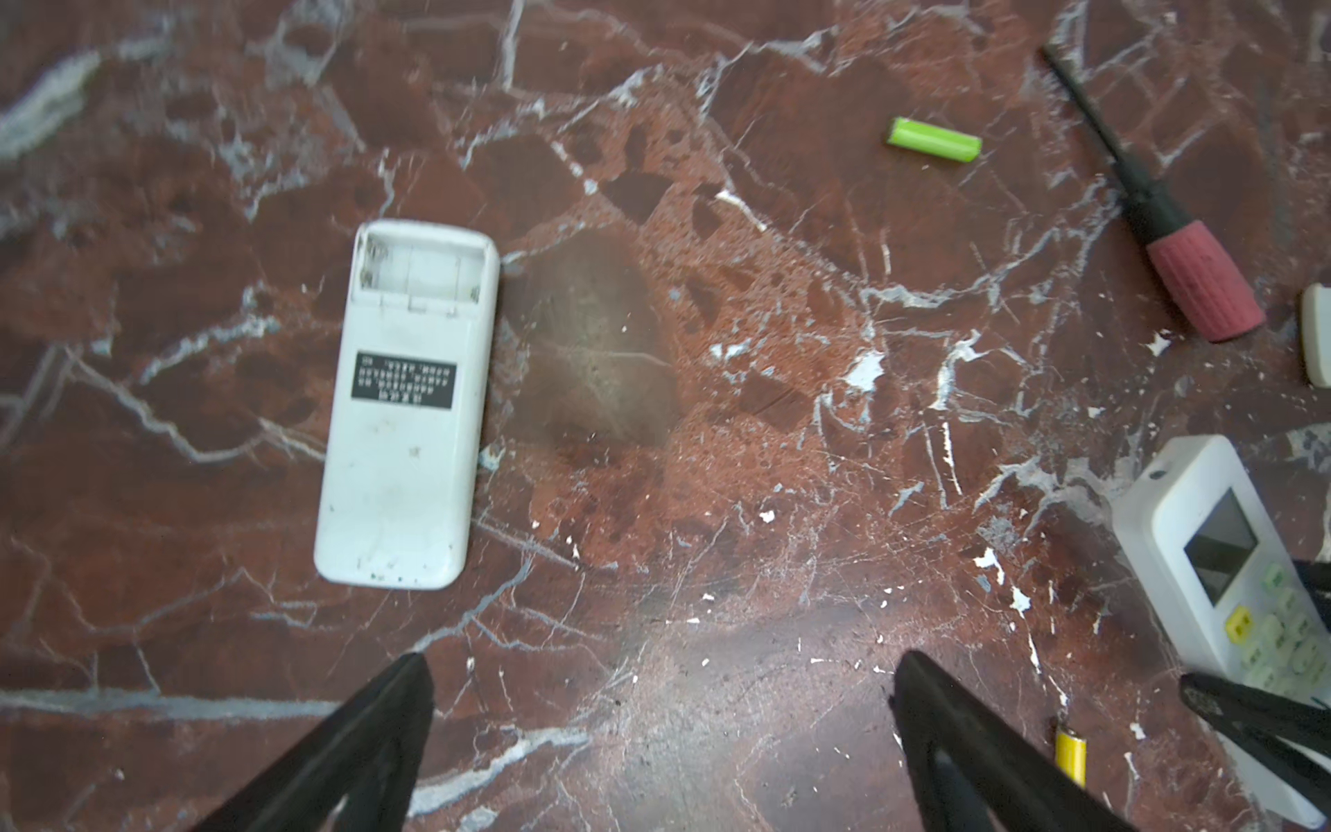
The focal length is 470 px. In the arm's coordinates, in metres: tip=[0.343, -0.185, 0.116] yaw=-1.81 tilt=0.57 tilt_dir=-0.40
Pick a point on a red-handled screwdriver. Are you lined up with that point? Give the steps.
Red-handled screwdriver: at (1208, 287)
Spot straight below the gripper: (632, 567)
Offset right in the picture: about 0.271 m
Offset up in the picture: about 0.117 m
Picture right, in the arm's axes = (cos(yaw), sin(yaw)) = (cos(-1.81), sin(-1.81)) = (-0.237, -0.972)
Picture up, in the arm's axes = (-sin(yaw), cos(yaw)) = (0.972, -0.237)
Move = offset right * picture right + offset up * picture up = 0.271 * (-0.237, -0.972) + 0.117 * (0.972, -0.237) = (0.049, -0.291) m
New position = tip + move = (0.343, -0.185) + (0.049, -0.291) = (0.392, -0.476) m
Distance to move = sqrt(0.049^2 + (-0.291)^2) = 0.295 m
Lined up (within 0.02 m)? 0.295 >= 0.02, so no
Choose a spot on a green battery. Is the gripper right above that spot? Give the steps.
Green battery: at (922, 136)
Spot straight below the gripper: (632, 567)
Offset right in the picture: about 0.135 m
Offset up in the picture: about 0.183 m
Picture right, in the arm's axes = (cos(yaw), sin(yaw)) = (cos(-1.81), sin(-1.81)) = (-0.237, -0.972)
Picture up, in the arm's axes = (-sin(yaw), cos(yaw)) = (0.972, -0.237)
Move = offset right * picture right + offset up * picture up = 0.135 * (-0.237, -0.972) + 0.183 * (0.972, -0.237) = (0.146, -0.175) m
New position = tip + move = (0.343, -0.185) + (0.146, -0.175) = (0.489, -0.360) m
Distance to move = sqrt(0.146^2 + (-0.175)^2) = 0.228 m
Lined up (within 0.02 m)? 0.228 >= 0.02, so no
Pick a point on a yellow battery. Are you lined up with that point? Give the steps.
Yellow battery: at (1069, 747)
Spot straight below the gripper: (632, 567)
Offset right in the picture: about 0.196 m
Offset up in the picture: about -0.079 m
Picture right, in the arm's axes = (cos(yaw), sin(yaw)) = (cos(-1.81), sin(-1.81)) = (-0.237, -0.972)
Picture up, in the arm's axes = (-sin(yaw), cos(yaw)) = (0.972, -0.237)
Move = offset right * picture right + offset up * picture up = 0.196 * (-0.237, -0.972) + (-0.079) * (0.972, -0.237) = (-0.123, -0.172) m
New position = tip + move = (0.343, -0.185) + (-0.123, -0.172) = (0.220, -0.357) m
Distance to move = sqrt((-0.123)^2 + (-0.172)^2) = 0.211 m
Lined up (within 0.02 m)? 0.211 >= 0.02, so no
